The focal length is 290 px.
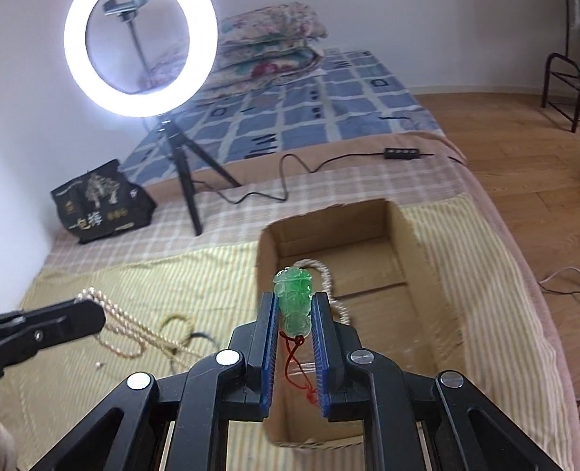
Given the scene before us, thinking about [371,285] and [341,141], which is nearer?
[371,285]

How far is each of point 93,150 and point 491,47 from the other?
81.50 inches

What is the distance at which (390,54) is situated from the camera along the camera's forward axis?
1.334 metres

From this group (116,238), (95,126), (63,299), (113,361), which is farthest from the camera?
(95,126)

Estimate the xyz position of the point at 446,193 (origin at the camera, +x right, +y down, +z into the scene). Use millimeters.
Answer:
(248, -66, 417)

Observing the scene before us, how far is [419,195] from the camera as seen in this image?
430mm

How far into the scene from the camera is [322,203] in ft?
1.552

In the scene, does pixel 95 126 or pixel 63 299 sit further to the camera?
pixel 95 126

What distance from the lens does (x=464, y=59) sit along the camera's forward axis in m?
1.266

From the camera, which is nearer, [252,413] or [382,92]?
[252,413]

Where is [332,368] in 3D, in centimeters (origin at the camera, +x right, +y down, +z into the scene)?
(1.2, 3.7, 7.5)

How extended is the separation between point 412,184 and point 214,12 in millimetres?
397

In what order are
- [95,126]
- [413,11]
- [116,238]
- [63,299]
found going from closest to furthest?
[63,299] < [116,238] < [95,126] < [413,11]

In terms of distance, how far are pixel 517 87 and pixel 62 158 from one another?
237.4 cm

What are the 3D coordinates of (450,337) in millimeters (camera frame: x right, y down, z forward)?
(146, 95, 229)

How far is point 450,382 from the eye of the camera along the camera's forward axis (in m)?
0.065

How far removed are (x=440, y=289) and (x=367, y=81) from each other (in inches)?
36.13

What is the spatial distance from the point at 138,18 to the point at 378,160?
0.475 metres

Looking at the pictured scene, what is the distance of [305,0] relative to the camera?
115.2cm

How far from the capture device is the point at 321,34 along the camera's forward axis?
3.011ft

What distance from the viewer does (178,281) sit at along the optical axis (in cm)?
42.1

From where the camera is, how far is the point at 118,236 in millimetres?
561

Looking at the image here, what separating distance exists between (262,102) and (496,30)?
4.918ft
